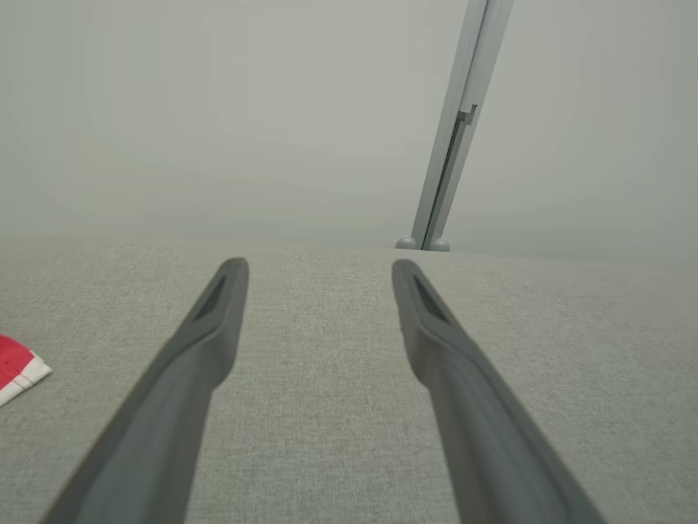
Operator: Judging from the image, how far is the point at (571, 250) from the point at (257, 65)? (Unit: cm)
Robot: 71.9 centimetres
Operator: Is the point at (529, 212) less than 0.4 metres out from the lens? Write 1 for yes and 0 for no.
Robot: 0
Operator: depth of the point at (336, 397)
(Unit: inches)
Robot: 9.5 inches
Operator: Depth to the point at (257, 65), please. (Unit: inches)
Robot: 22.5 inches
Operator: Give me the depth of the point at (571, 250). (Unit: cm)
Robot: 81.3 centimetres
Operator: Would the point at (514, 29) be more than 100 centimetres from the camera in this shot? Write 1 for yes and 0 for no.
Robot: 0
